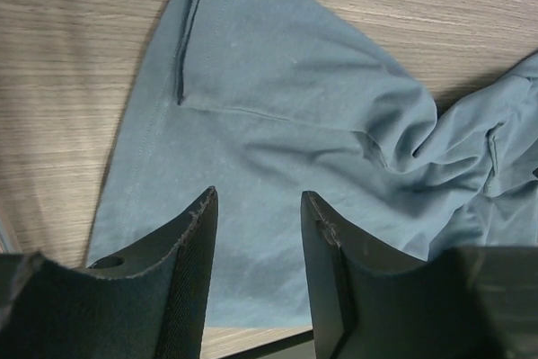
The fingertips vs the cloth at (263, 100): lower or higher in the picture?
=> Lower
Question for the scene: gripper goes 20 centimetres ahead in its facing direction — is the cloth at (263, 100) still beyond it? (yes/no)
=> No
